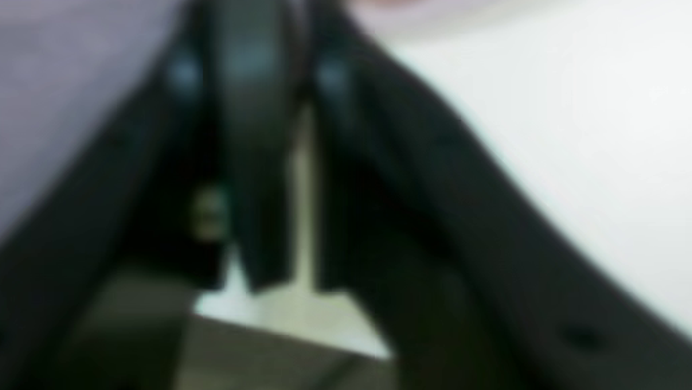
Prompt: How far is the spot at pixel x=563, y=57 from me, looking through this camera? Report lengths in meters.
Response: 0.117 m

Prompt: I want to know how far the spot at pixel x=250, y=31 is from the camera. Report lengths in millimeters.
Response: 92 mm

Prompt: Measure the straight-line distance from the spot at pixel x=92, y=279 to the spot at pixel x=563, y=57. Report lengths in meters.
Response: 0.082 m

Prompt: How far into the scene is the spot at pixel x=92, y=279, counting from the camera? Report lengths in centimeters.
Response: 6.6 cm

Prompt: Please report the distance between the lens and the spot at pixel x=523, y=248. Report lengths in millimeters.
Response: 71 mm

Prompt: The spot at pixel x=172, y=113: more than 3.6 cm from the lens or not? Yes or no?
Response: Yes

